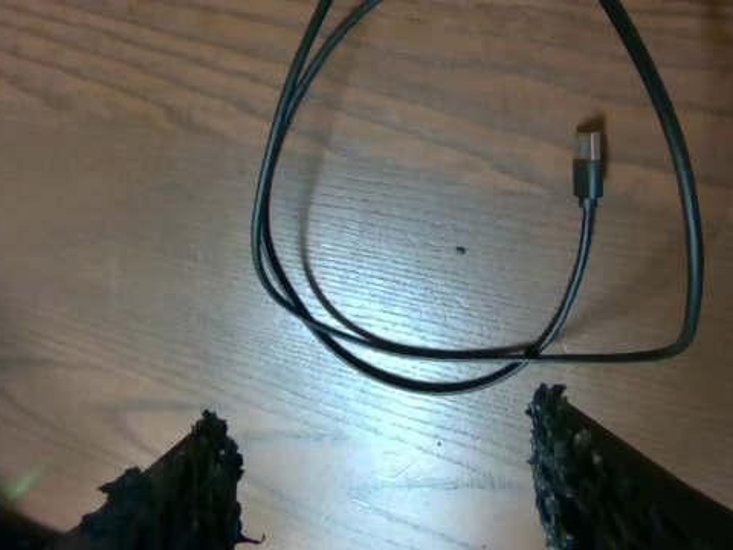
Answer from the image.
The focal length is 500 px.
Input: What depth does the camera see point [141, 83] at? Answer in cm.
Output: Around 26.9 cm
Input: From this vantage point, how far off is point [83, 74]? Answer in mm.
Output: Around 275 mm
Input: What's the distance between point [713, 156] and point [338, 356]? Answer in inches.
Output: Around 8.5 in
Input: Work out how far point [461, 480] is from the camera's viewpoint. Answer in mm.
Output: Around 316 mm
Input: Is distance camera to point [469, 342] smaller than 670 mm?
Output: Yes
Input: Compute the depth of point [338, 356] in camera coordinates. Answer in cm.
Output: Around 30.1 cm
